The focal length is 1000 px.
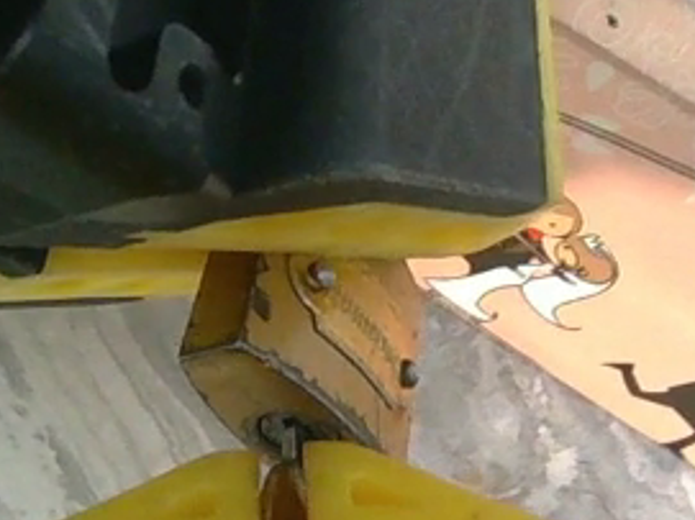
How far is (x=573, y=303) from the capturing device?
186 mm

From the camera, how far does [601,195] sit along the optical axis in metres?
0.17

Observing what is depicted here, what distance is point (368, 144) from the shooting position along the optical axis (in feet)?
0.22

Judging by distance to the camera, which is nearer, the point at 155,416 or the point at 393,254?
the point at 393,254

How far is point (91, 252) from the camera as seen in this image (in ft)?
0.30

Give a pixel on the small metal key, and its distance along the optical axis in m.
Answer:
(285,470), 0.090 m

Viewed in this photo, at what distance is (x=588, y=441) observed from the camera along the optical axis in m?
0.20

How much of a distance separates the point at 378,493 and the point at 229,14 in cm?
4.1

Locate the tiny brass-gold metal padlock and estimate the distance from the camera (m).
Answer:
(311, 347), 0.096 m

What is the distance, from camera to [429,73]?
0.252 ft

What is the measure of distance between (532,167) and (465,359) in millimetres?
106

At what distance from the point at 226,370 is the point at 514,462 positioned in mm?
107

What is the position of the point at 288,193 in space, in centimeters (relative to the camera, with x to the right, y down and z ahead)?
(-0.4, -0.5, 6.8)

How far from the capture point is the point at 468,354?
0.20m

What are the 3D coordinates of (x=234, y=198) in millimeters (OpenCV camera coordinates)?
(-8, -4, 68)

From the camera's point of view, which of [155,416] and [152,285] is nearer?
[152,285]

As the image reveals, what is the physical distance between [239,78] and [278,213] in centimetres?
1.0

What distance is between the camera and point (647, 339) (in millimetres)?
186

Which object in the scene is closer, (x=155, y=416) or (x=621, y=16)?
(x=621, y=16)
